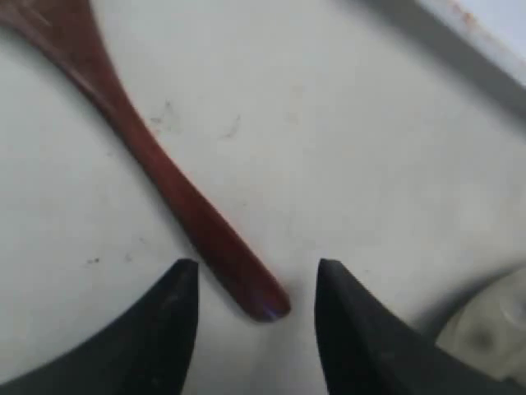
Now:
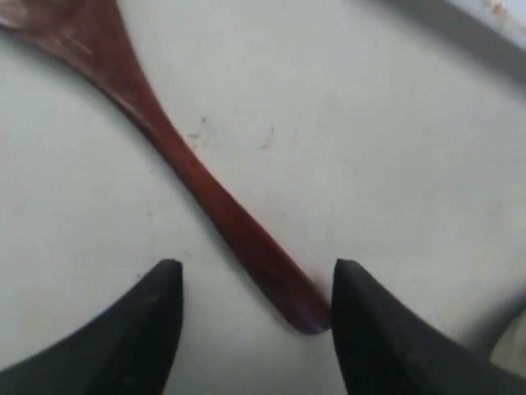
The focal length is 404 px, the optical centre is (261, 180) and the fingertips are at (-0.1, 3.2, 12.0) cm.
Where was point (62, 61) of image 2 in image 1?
[16, 31]
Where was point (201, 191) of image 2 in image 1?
[161, 178]
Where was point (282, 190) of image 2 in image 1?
[243, 180]
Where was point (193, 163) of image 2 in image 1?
[154, 149]
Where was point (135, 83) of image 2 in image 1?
[96, 60]
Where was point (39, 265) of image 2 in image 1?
out of view
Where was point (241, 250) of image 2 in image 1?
[198, 238]
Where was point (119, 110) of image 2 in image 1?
[76, 88]
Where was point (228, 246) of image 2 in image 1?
[185, 233]
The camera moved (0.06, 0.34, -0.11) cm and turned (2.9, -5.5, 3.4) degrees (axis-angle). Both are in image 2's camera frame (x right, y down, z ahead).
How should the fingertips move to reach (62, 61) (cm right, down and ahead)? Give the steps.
Same point in image 1: (16, 31)
Lens distortion: small
Corrected for the turn = (16, 31) rotated by (-2.9, 5.5, -3.4) degrees = (62, 73)
Shift in y = 73 − 61 = 12 px
Pixels from centre = 73 − 180 = -107 px
Depth = (focal length × move down − pixels from centre × move ahead) ÷ shift = (404 × 0.34 − (-107) × (-0.11)) ÷ 12 = (137.36 − 11.77) ÷ 12 = 125.59 ÷ 12 = 10.5 cm
Right of the camera = (x − centre x) × depth ÷ focal length = (62 − 261) × 10.5 ÷ 404 = -5.2 cm
Down from the camera = (y − centre y) × depth ÷ focal length = (61 − 180) × 10.5 ÷ 404 = -3.1 cm
From the fingertips = (right, down, depth) − fingertips = (-5.2, -3.1, 10.5) − (-0.1, 3.2, 12.0) = (-5.1, -6.3, -1.5) cm
If I closed now, would that point be between the fingertips? no
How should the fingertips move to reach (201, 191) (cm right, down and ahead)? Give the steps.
Same point in image 1: (161, 178)
Lens distortion: small
Corrected for the turn = (161, 178) rotated by (-2.9, 5.5, -3.4) degrees = (202, 203)
Shift in y = 203 − 191 = 12 px
Pixels from centre = 203 − 180 = 23 px
Depth = (focal length × move down − pixels from centre × move ahead) ÷ shift = (404 × 0.34 − 23 × (-0.11)) ÷ 12 = (137.36 − (-2.53)) ÷ 12 = 139.89 ÷ 12 = 11.7 cm
Right of the camera = (x − centre x) × depth ÷ focal length = (201 − 261) × 11.7 ÷ 404 = -1.7 cm
Down from the camera = (y − centre y) × depth ÷ focal length = (191 − 180) × 11.7 ÷ 404 = 0.3 cm
From the fingertips = (right, down, depth) − fingertips = (-1.7, 0.3, 11.7) − (-0.1, 3.2, 12.0) = (-1.6, -2.9, -0.3) cm
If I closed now, would that point be between the fingertips? no
